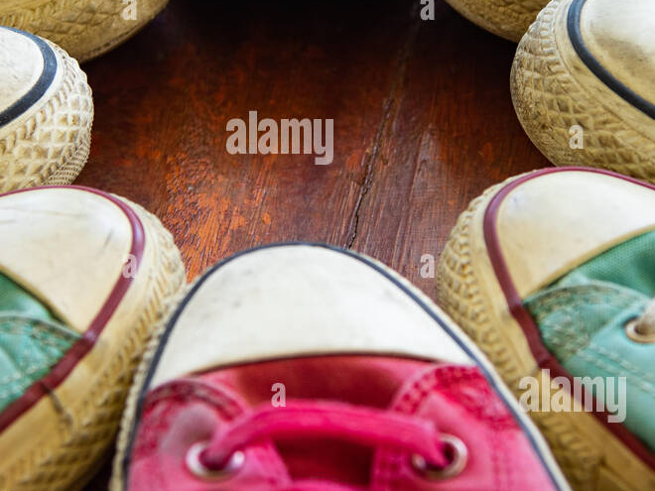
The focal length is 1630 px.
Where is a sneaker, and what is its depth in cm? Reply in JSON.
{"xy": [327, 434], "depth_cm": 35.3}
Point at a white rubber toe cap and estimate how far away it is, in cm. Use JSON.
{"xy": [300, 314], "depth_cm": 37.4}
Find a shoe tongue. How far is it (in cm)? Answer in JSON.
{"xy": [327, 389], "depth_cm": 36.3}
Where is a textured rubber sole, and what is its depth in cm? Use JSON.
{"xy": [585, 436], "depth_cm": 37.4}
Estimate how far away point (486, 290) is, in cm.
39.5
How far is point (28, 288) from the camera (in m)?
0.385
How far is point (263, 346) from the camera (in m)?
0.368
